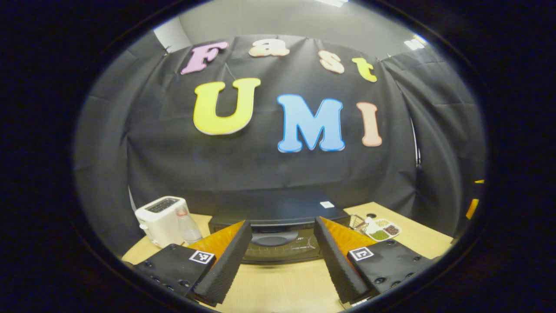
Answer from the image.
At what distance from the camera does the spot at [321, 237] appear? 10.9 centimetres
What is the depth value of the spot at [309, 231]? 27.3 centimetres
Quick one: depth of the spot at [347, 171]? 68.9 centimetres
